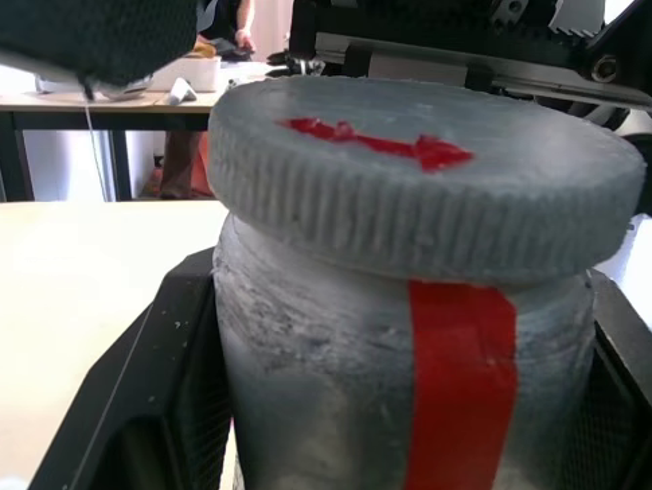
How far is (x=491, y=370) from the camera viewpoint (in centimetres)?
5.7

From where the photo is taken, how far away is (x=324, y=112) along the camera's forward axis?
6.6cm

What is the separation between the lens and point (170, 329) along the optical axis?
2.70 inches

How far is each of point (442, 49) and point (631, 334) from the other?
2.62 inches

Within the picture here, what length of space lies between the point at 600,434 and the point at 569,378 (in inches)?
0.42

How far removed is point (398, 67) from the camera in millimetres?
113

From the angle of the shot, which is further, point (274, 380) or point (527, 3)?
point (527, 3)

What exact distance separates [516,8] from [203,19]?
0.06 m

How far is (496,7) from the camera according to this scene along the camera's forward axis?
0.336 feet

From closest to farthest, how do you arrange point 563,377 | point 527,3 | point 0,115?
point 563,377 → point 527,3 → point 0,115

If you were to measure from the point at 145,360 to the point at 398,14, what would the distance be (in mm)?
83

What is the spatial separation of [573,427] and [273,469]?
40mm

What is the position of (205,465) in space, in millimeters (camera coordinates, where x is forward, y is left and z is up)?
(70, 16, -29)

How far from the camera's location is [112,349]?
0.07 m

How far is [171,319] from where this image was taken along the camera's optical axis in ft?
0.23

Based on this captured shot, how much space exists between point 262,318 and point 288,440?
15 millimetres

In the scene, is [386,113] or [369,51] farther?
[369,51]

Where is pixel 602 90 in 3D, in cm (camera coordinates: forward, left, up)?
(9.9, -5.3, 2.9)

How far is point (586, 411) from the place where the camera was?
0.226 feet

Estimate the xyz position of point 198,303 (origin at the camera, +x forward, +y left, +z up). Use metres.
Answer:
(0.072, 0.017, -0.008)

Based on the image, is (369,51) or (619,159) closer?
(619,159)

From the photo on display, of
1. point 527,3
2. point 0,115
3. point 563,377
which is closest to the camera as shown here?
point 563,377

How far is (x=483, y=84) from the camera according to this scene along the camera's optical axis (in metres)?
0.11
